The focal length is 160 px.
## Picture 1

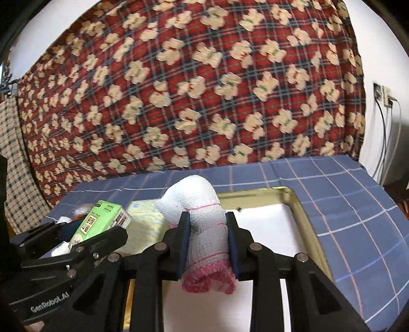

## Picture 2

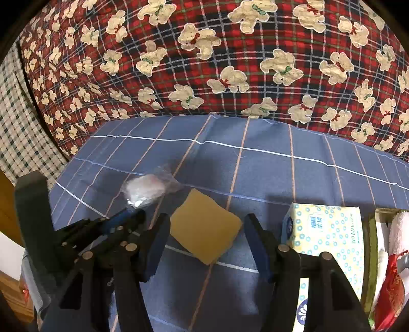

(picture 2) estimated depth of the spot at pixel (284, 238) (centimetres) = 14.1
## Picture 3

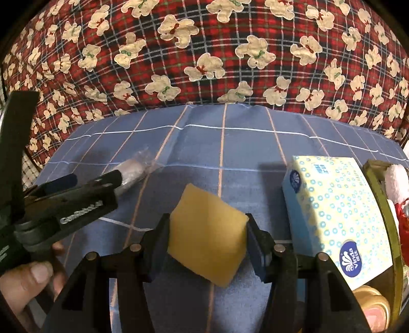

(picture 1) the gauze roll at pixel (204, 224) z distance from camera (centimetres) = 10.3
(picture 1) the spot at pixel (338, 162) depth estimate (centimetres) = 36.8
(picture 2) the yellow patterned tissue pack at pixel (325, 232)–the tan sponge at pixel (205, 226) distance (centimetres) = 11.5
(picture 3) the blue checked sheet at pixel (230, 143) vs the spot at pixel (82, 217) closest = spot at pixel (82, 217)
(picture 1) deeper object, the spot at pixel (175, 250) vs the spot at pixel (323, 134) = spot at pixel (323, 134)
